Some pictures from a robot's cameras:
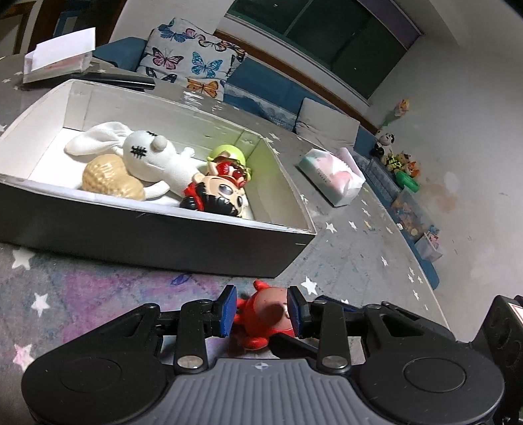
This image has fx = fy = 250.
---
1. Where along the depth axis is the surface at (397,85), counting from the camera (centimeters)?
approx. 242 centimeters
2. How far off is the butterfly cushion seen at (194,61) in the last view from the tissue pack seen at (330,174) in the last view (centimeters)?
approx. 137 centimeters
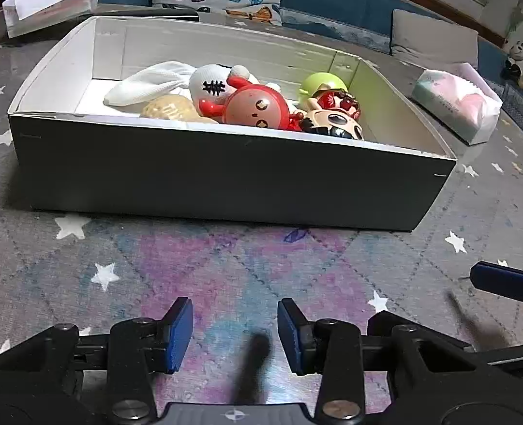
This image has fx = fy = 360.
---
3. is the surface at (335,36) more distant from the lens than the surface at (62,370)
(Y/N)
Y
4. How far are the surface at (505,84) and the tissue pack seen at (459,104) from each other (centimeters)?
approx. 215 centimeters
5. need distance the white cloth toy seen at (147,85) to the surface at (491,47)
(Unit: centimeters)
approx. 256 centimeters
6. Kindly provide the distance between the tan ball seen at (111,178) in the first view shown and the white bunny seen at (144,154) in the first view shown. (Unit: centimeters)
approx. 5 centimeters
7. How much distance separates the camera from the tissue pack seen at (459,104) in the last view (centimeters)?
approx. 43 centimeters
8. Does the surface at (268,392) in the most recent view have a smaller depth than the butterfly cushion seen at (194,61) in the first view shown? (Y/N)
Y
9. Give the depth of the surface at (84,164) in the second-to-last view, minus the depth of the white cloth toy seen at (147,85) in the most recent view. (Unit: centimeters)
-7 centimeters
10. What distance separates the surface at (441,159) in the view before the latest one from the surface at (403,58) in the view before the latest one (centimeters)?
approx. 161 centimeters
